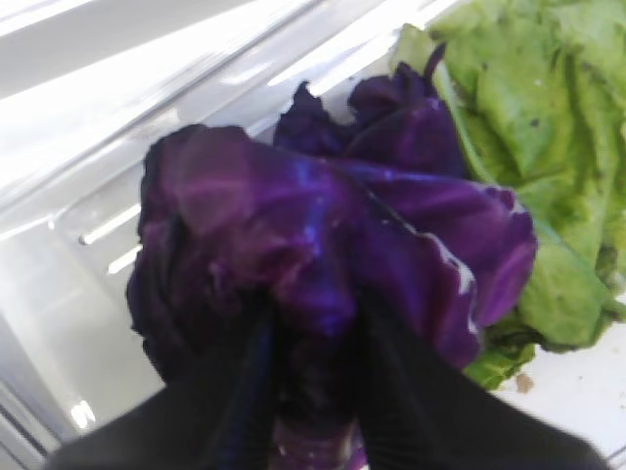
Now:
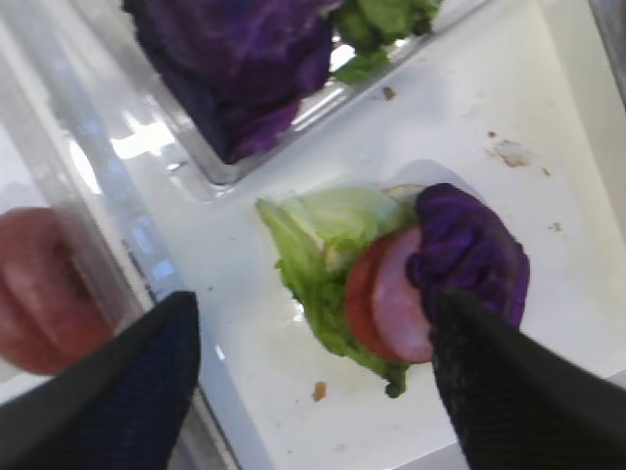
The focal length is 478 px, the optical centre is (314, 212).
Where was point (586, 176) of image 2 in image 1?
out of view
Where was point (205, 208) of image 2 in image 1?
out of view
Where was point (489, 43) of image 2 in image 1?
out of view
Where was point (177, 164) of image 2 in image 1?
out of view
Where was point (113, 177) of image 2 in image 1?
out of view
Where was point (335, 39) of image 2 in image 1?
hidden
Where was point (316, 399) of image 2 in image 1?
out of view
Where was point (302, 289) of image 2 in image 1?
out of view
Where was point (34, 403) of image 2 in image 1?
on the gripper
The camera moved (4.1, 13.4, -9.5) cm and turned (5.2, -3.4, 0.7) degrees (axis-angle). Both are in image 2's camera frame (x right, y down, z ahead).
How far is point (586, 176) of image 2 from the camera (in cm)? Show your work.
Match in image 1: out of view, so can't triangulate
Depth by eye ≈ 26.1 cm
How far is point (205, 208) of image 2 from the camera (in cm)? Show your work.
Match in image 1: out of view, so can't triangulate
Depth by eye ≈ 25.2 cm
